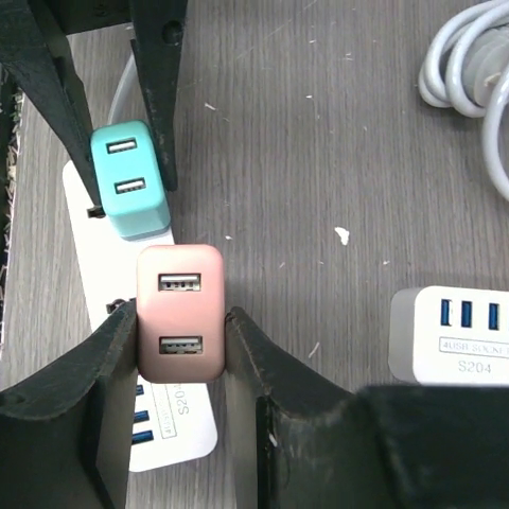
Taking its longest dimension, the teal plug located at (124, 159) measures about 5 centimetres.
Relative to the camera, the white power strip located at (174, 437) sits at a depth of 22 centimetres.
